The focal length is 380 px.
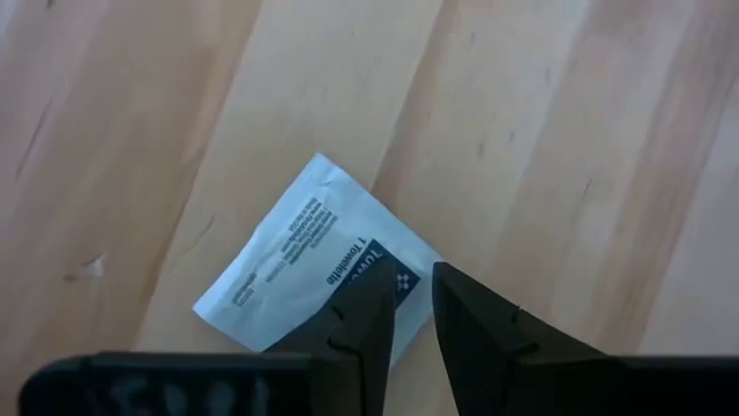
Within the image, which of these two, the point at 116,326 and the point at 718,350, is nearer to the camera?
the point at 116,326

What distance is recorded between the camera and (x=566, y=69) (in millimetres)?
120

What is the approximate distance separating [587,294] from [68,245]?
0.156m

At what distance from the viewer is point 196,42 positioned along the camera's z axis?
87 millimetres

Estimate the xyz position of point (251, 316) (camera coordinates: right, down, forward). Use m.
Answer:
(-0.031, 0.027, 0.096)

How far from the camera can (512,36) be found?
113 mm

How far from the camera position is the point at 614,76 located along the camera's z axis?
4.97 inches

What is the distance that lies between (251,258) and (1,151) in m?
0.056

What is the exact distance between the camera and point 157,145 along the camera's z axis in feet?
0.286

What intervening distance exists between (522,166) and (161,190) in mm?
103

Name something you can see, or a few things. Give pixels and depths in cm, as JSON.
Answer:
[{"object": "wooden table", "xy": [554, 138], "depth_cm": 12.1}, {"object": "white towelette packet", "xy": [303, 265], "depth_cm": 9.9}]

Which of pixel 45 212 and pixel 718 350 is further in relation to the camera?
pixel 718 350

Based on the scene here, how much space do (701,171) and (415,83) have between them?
0.409 ft

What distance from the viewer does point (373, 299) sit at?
3.18 inches

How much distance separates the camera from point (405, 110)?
0.105 m

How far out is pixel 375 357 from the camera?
0.082 m

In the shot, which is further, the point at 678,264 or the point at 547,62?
the point at 678,264

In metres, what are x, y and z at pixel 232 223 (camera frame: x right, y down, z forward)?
(-0.035, 0.003, 0.094)
